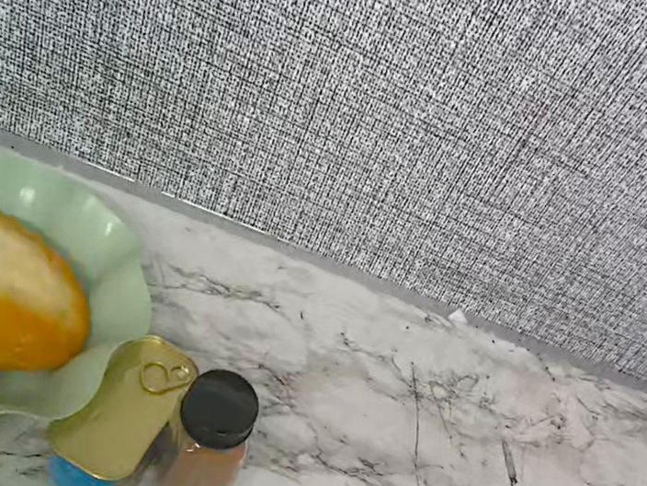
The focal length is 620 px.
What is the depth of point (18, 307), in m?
0.388
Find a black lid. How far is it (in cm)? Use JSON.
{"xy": [221, 399], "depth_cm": 35.3}
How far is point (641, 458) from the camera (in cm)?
64.9
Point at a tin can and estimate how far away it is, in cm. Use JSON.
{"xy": [106, 437], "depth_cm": 36.9}
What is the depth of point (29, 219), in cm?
45.7
